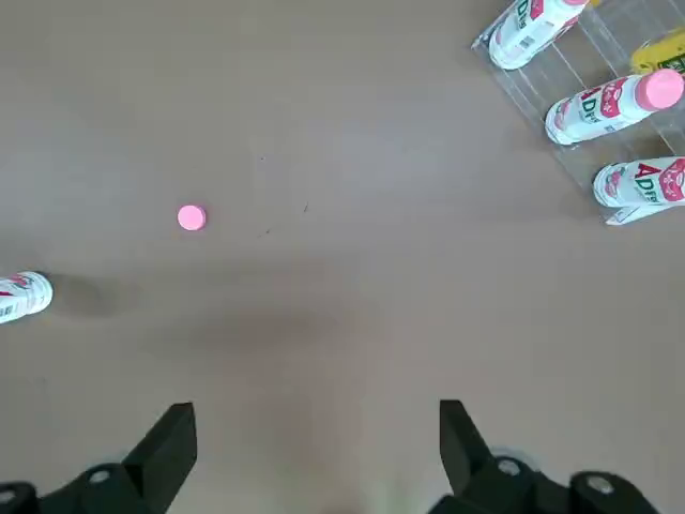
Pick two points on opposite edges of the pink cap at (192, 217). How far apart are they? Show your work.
Physical size ≈ 4.6 cm
Opposite edges: (177, 217), (207, 217)
Apparent size = 207 - 177 = 30 px
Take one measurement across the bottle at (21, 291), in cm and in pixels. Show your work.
Physical size ≈ 6.5 cm
Opposite edges: (16, 273), (29, 314)
Apparent size = sqrt((29 - 16)^2 + (314 - 273)^2) = 43 px
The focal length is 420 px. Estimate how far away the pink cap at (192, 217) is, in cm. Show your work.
Distance from the camera = focal length * physical size / apparent size = 420 * 4.6 / 30 = 64.4 cm
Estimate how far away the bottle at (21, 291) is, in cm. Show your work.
Distance from the camera = focal length * physical size / apparent size = 420 * 6.5 / 43 = 63.5 cm
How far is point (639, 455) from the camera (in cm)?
69.1
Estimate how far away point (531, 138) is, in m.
0.62
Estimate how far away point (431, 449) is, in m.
0.69
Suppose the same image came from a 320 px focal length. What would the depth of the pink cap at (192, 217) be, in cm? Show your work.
Distance from the camera = focal length * physical size / apparent size = 320 * 4.6 / 30 = 49.1 cm
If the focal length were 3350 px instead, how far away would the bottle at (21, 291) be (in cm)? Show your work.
Distance from the camera = focal length * physical size / apparent size = 3350 * 6.5 / 43 = 506.4 cm
